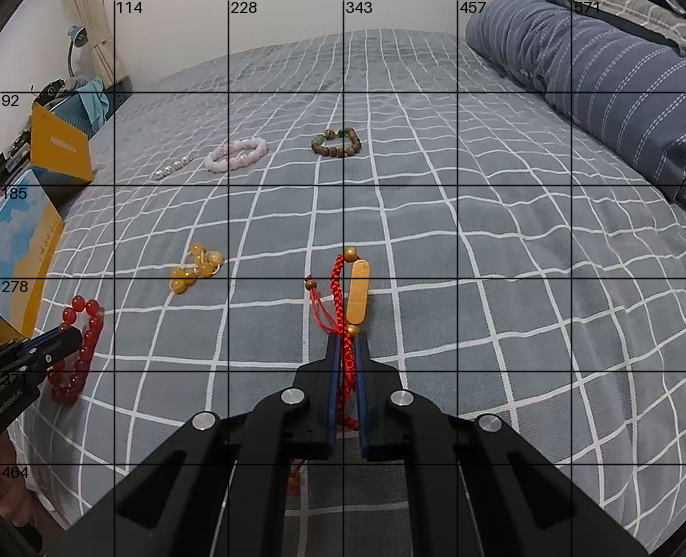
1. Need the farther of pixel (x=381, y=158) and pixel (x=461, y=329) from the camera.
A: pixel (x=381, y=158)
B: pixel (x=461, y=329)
A
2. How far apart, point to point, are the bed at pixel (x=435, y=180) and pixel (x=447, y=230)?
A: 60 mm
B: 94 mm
A
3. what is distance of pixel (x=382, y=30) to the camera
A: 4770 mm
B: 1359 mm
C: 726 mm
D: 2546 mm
C
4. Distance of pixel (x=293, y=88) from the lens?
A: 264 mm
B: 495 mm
B
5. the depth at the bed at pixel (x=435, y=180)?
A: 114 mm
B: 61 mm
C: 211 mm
C
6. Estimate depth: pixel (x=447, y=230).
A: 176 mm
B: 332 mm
A
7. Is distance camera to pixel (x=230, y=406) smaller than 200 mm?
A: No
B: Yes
B
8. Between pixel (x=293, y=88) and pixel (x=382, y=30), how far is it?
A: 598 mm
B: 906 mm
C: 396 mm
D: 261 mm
A
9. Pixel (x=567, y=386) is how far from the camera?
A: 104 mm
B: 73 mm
A
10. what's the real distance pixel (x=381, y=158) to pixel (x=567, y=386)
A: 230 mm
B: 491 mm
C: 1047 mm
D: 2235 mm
A
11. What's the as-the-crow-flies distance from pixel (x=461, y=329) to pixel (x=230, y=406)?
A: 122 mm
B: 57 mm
A
